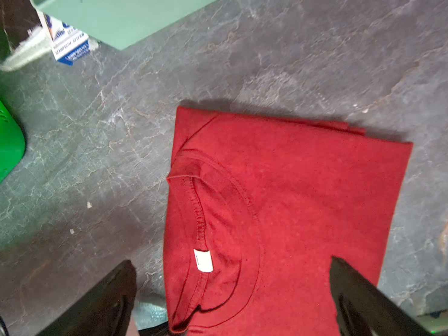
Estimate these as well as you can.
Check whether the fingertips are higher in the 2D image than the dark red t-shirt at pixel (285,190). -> No
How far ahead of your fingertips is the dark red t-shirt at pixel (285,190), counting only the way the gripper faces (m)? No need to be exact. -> Approximately 0.11 meters
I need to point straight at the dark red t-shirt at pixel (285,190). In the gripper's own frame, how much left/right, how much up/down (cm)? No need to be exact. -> 6 centimeters to the right, then 4 centimeters down
